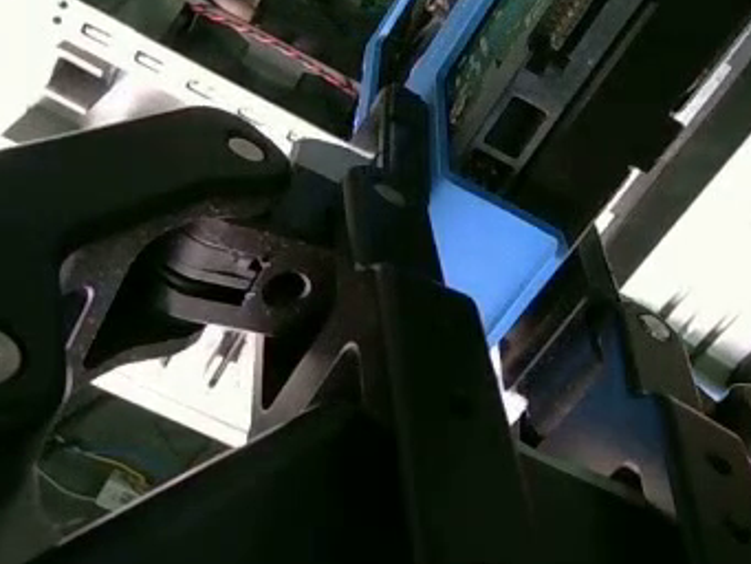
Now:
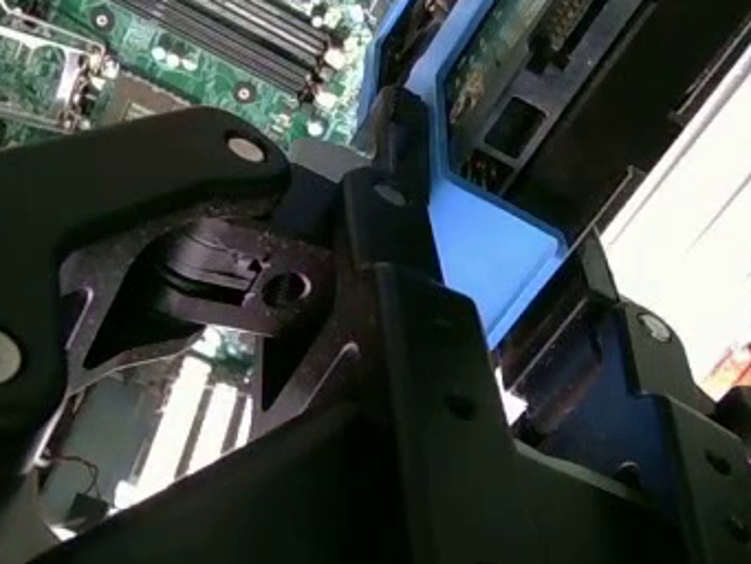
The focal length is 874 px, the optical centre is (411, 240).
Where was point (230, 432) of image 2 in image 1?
hidden
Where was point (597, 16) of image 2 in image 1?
moved
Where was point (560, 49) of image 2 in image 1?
moved
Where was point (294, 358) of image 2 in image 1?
on the gripper
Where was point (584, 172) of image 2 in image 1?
moved
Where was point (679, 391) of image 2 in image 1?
on the gripper
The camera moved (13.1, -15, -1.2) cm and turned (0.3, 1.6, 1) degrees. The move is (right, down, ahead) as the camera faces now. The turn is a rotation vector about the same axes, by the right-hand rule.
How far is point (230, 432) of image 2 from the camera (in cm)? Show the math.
In image 1: hidden, so can't triangulate
Estimated depth ~ 47.9 cm
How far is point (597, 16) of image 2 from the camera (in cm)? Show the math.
In image 1: it moved, so can't triangulate
Estimated depth ~ 12.9 cm
